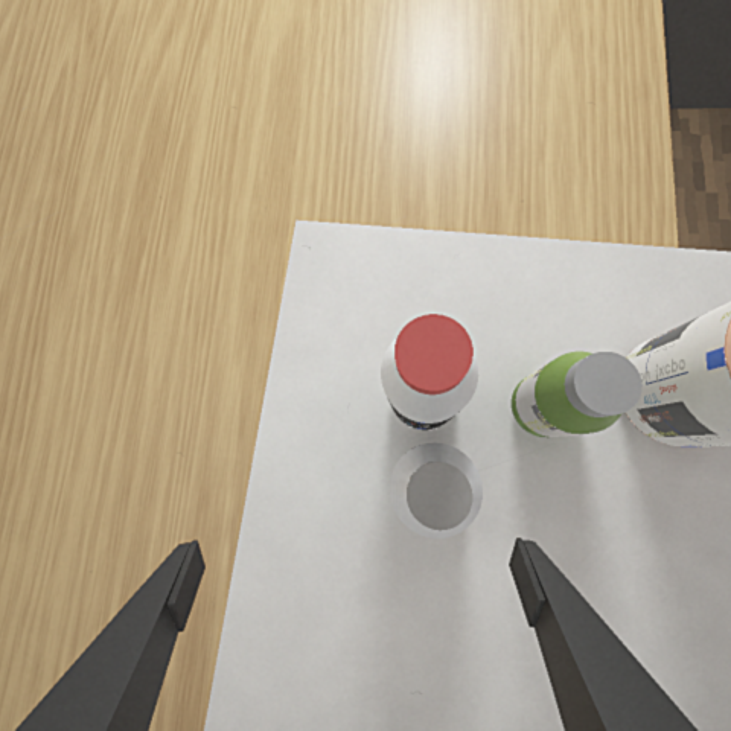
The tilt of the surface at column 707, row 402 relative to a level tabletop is 90°.
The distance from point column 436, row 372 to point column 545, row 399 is 95 millimeters.
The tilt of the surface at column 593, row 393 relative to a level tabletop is 0°.
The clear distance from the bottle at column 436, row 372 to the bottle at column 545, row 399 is 37 millimeters.
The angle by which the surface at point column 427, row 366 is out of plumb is 90°.
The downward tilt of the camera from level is 77°.
